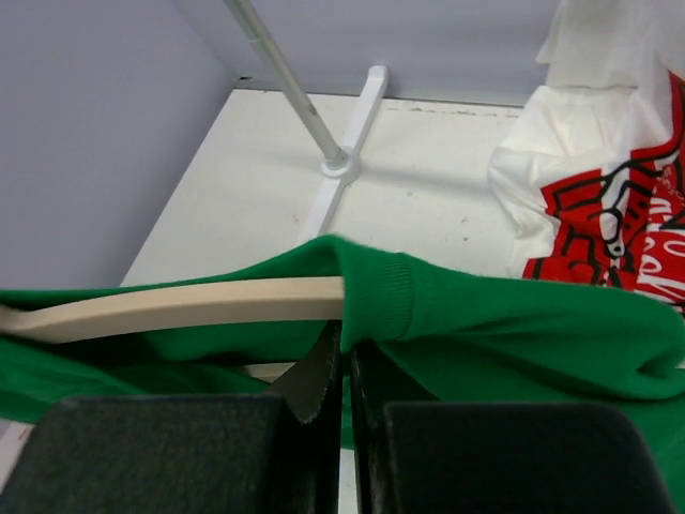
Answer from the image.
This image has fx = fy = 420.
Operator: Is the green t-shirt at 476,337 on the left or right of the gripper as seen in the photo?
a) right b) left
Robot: a) right
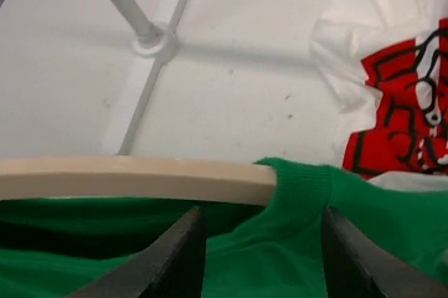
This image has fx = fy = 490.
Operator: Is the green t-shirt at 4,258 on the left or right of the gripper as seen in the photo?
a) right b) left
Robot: b) left
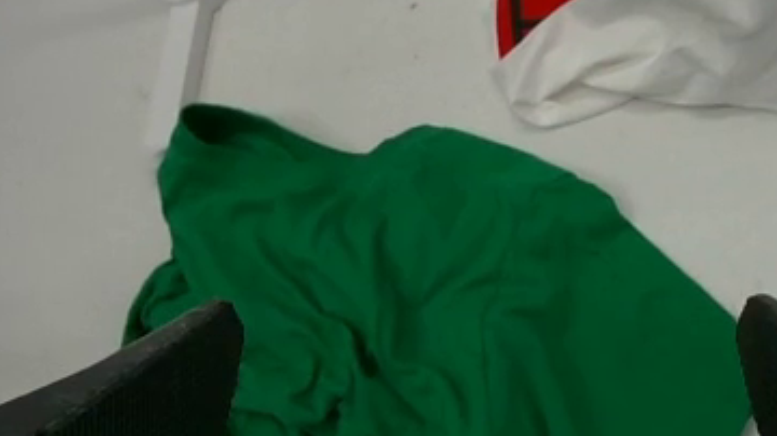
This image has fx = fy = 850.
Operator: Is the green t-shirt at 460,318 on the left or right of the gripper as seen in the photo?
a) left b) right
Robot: a) left
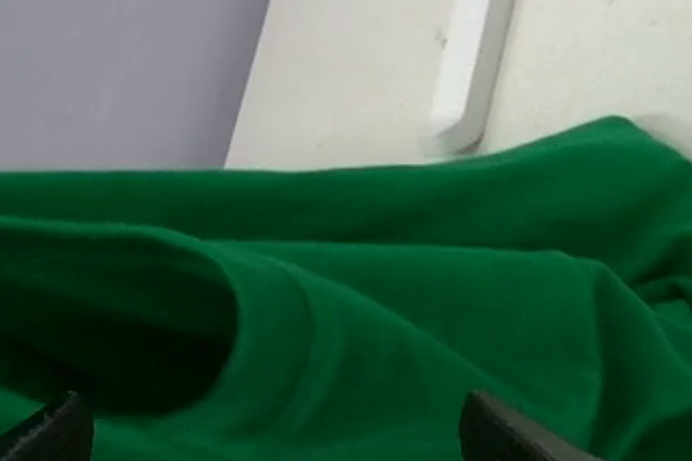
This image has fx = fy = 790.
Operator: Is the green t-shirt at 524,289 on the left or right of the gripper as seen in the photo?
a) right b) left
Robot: a) right
